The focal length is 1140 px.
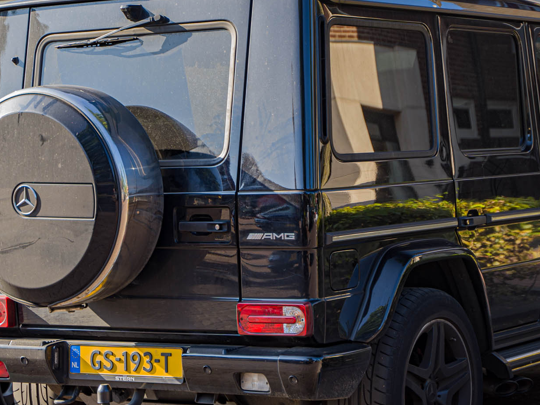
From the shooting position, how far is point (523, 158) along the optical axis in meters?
5.60

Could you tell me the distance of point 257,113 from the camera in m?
4.43

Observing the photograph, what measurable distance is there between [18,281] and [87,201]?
1.56 feet

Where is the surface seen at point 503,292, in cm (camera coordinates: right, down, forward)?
(110, 42, 533)

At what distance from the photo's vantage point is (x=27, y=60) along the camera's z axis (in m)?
5.12

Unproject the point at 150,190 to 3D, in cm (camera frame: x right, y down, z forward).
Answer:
(-46, -5, 442)

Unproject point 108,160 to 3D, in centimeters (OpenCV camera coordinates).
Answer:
(-61, -16, 435)

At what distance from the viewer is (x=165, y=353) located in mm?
4485

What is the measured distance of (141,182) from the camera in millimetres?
4387

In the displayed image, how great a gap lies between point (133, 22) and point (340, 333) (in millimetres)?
1564

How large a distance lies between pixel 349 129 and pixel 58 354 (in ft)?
4.92

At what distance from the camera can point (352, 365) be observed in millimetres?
4285

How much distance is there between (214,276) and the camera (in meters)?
4.45

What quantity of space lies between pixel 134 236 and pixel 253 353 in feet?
2.10

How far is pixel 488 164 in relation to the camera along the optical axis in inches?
210

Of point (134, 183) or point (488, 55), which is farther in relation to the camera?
point (488, 55)

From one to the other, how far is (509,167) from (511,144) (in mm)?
141

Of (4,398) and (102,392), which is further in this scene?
(4,398)

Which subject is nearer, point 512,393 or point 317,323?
point 317,323

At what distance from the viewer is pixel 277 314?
4294mm

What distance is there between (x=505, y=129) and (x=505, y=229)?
509 millimetres
